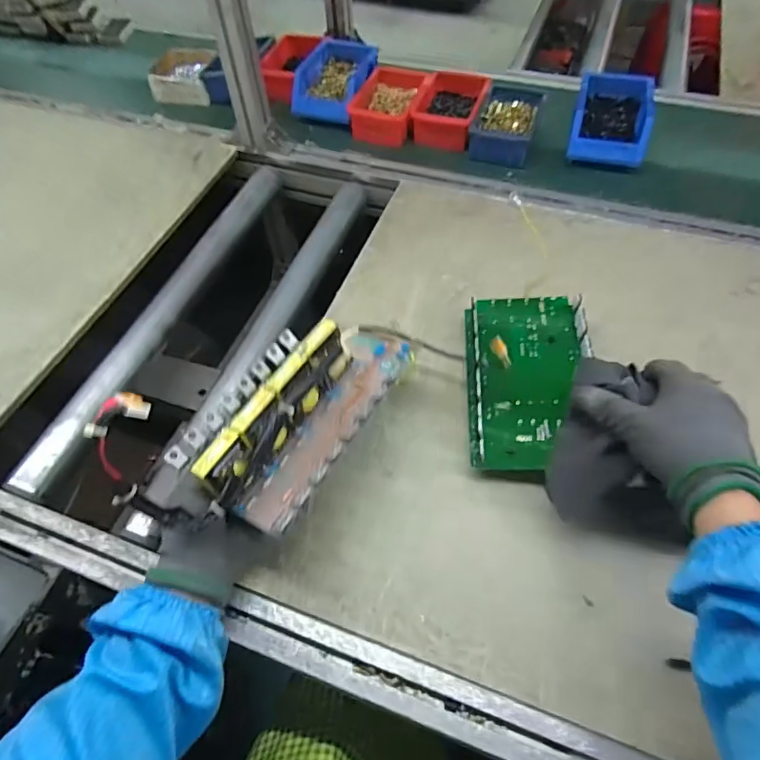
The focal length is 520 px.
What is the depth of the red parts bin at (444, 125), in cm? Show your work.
Edge pixels: (461, 72), (430, 148)
True size ≈ 13.2 cm
Apparent size = sqrt((461 - 430)^2 + (148 - 72)^2) = 82 px
Depth = focal length * true size / apparent size = 520 * 13.2 / 82 = 83.7 cm
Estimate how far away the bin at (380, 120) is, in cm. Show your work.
Edge pixels: (401, 68), (369, 143)
True size ≈ 13.5 cm
Apparent size = sqrt((401 - 369)^2 + (143 - 68)^2) = 82 px
Depth = focal length * true size / apparent size = 520 * 13.5 / 82 = 85.6 cm
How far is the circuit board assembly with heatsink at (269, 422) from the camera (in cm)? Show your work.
Edge pixels: (336, 322), (191, 516)
True size ≈ 21.9 cm
Apparent size = sqrt((336 - 191)^2 + (516 - 322)^2) = 242 px
Depth = focal length * true size / apparent size = 520 * 21.9 / 242 = 47.1 cm
